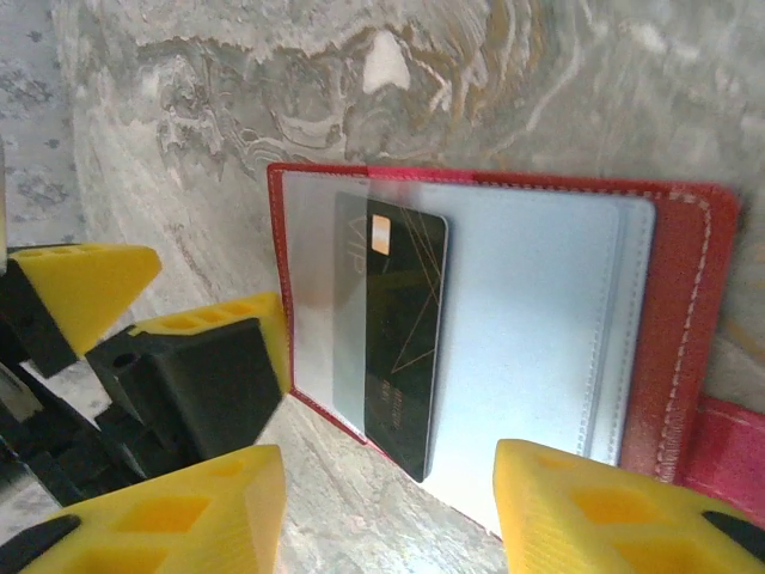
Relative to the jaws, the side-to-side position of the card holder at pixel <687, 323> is 0.058 m to the right.
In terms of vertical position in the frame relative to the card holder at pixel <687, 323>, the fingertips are further down.
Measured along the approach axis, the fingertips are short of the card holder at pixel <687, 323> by 0.009 m.
